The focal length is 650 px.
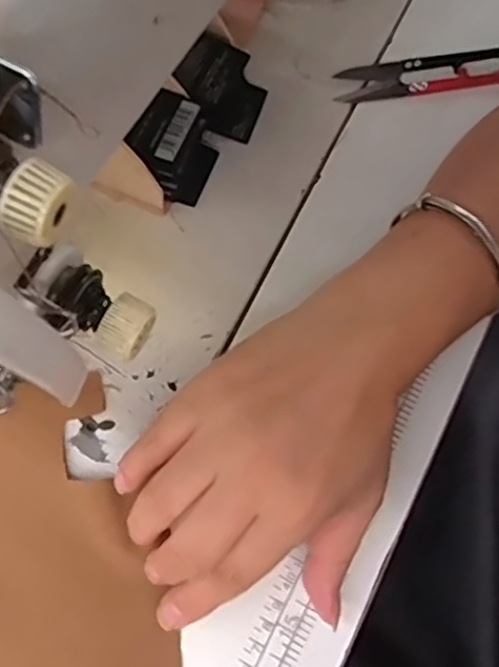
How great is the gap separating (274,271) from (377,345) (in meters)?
0.08

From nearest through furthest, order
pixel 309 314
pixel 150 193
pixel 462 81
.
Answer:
pixel 309 314
pixel 150 193
pixel 462 81

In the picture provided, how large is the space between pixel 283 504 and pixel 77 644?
0.417 ft

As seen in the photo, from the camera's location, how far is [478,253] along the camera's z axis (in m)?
0.28

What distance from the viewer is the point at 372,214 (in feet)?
1.16

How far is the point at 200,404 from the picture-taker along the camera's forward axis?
0.27m

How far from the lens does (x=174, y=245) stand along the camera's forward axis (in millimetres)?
336

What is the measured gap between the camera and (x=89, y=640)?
296 millimetres

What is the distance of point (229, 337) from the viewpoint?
328mm

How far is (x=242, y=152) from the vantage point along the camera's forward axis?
1.147ft

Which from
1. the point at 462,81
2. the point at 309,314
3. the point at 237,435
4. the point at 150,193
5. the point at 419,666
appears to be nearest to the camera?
the point at 237,435

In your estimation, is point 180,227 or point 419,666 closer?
point 180,227

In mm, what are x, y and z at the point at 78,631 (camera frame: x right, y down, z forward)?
(-79, 137, 296)

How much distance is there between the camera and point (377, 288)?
11.10 inches

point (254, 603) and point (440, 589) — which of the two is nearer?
point (254, 603)

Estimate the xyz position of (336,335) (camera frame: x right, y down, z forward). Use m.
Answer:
(0.036, 0.001, 0.275)

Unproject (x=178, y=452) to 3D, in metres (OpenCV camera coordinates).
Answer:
(-0.029, 0.048, 0.262)

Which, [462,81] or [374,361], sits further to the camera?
[462,81]

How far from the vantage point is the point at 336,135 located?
35.5cm

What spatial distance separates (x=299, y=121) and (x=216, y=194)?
6.4 cm

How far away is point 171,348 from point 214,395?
0.213ft

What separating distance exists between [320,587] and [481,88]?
27.5 centimetres

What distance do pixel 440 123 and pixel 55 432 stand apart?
0.876 ft
